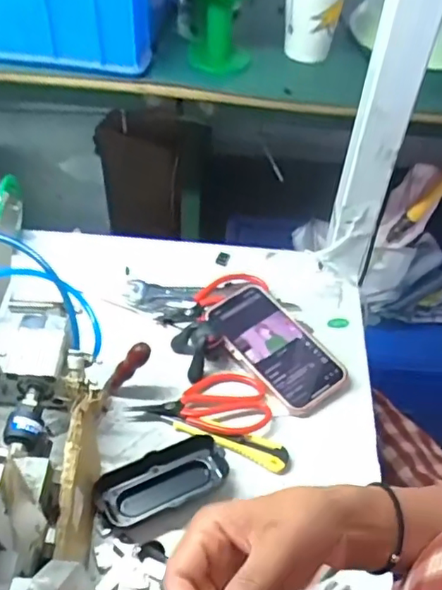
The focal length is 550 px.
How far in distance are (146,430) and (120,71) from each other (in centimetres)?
36.3

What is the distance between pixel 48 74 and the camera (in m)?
0.643

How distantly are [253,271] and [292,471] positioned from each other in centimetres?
25.5

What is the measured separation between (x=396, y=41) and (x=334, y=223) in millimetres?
192

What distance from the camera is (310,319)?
1.989 ft

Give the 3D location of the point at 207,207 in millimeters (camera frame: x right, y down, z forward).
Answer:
(-34, -199, 1568)

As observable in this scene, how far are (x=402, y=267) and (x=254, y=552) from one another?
2.671 ft

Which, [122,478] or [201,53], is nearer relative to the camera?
[122,478]

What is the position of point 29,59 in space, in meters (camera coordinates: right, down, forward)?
(-0.189, -0.216, 0.634)

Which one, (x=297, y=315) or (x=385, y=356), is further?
(x=385, y=356)

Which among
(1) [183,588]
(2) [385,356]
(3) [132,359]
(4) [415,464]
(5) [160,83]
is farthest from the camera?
(2) [385,356]

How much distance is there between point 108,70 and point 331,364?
36.8 centimetres

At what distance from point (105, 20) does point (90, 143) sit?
4.507ft

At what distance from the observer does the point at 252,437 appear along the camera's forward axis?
0.485 meters

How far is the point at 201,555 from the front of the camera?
0.247 meters

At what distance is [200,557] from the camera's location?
0.808 feet

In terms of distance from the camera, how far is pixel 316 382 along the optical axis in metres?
0.533

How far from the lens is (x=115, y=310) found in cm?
60.9

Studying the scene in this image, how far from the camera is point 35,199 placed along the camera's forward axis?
1676mm

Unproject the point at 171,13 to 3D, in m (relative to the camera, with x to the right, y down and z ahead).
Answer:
(-0.058, -0.314, 0.776)

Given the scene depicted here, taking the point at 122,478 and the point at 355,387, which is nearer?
the point at 122,478

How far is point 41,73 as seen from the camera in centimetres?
64.2

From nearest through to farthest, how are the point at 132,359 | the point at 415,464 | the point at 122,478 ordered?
the point at 122,478
the point at 132,359
the point at 415,464
